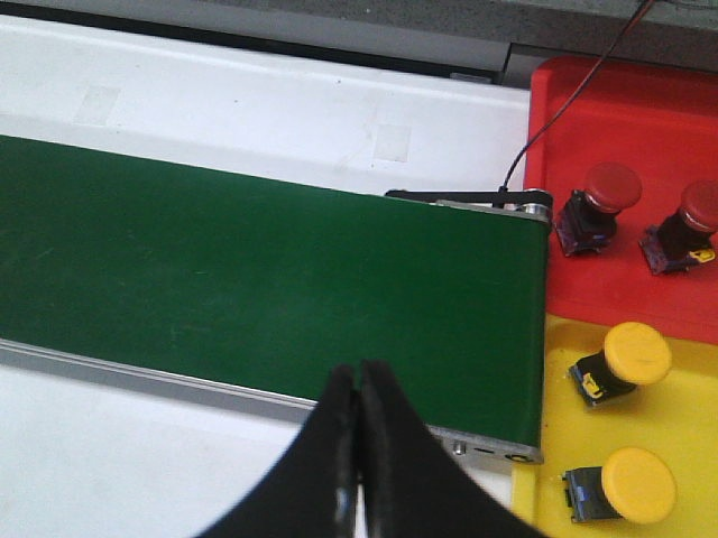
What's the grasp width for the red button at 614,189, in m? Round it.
0.04 m.
